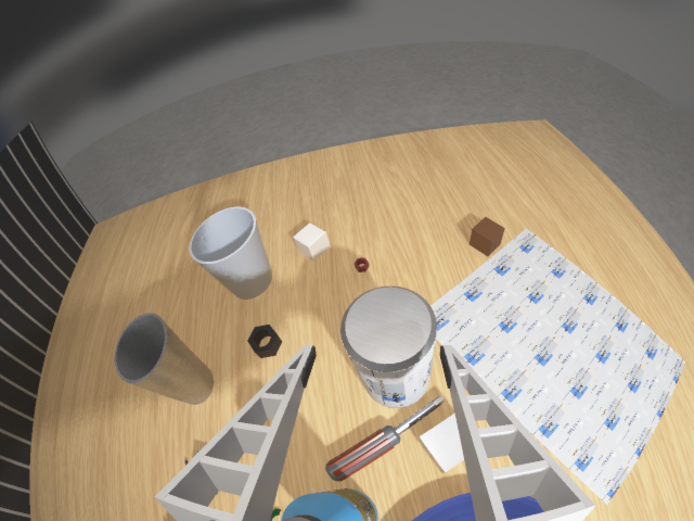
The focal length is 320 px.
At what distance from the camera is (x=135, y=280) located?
463 millimetres

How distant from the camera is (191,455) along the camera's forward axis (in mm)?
276

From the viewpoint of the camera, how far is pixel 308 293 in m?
0.385

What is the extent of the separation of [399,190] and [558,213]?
0.251 m

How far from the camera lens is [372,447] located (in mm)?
243

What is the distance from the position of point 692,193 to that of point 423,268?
8.181ft

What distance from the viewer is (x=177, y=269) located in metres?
0.457

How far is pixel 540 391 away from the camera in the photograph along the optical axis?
25.5 centimetres

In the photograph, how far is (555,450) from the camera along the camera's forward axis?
21.4 cm

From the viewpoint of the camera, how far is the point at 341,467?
0.774 feet

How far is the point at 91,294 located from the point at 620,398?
2.677 feet

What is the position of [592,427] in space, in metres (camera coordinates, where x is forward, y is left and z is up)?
(0.215, -0.237, -0.170)

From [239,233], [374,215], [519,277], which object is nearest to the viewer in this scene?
[519,277]

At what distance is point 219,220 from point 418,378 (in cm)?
29.9

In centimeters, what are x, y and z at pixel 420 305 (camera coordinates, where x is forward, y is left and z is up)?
(21.1, -5.0, -3.1)

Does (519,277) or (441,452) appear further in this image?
(519,277)

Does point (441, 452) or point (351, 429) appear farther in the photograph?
point (351, 429)

